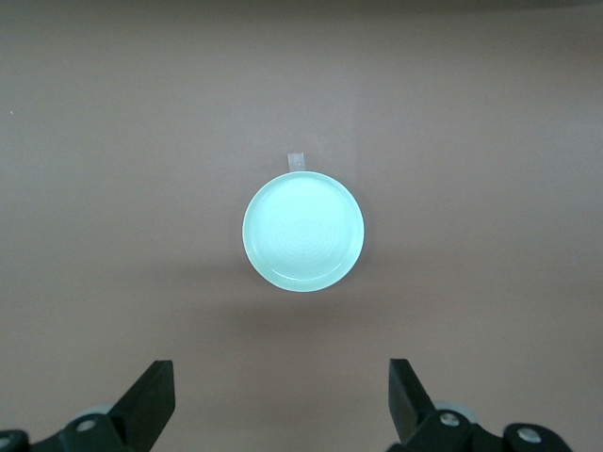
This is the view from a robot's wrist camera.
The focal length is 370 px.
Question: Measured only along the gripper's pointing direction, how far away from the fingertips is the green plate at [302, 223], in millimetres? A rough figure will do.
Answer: 412 mm

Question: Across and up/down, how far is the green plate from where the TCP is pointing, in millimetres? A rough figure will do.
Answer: right 7 mm and up 36 mm

